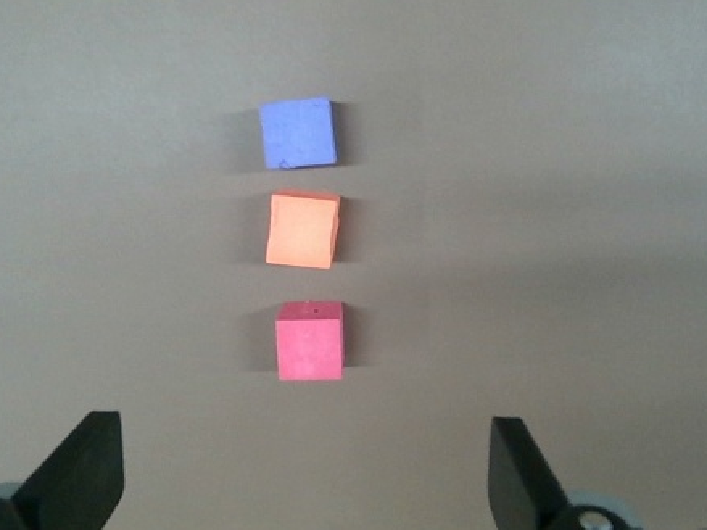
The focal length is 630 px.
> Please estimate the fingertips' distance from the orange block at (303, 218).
Approx. 41.4 cm.
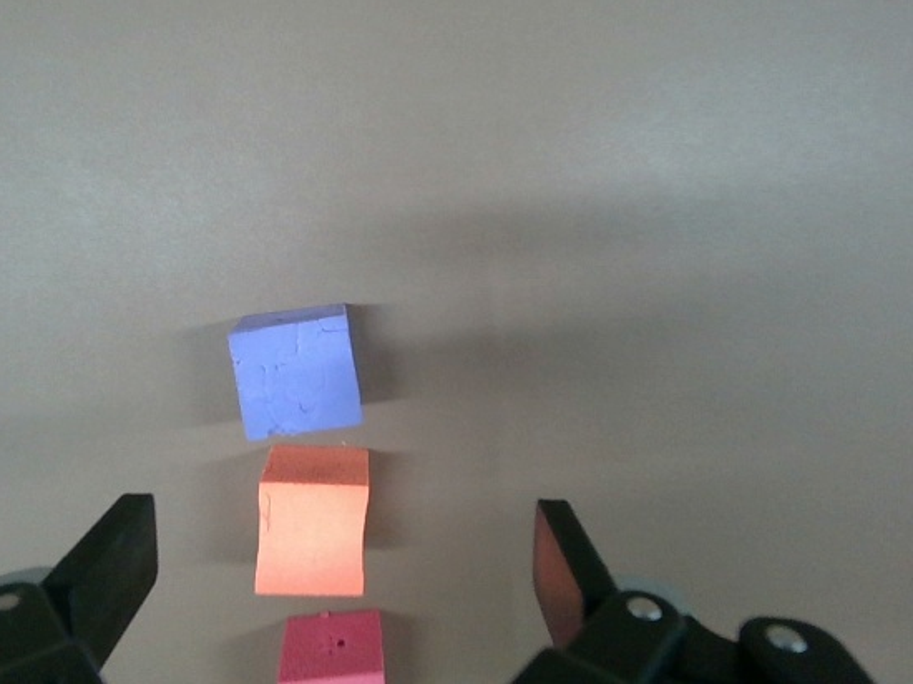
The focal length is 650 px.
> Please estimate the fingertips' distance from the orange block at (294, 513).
Approx. 1.5 cm.
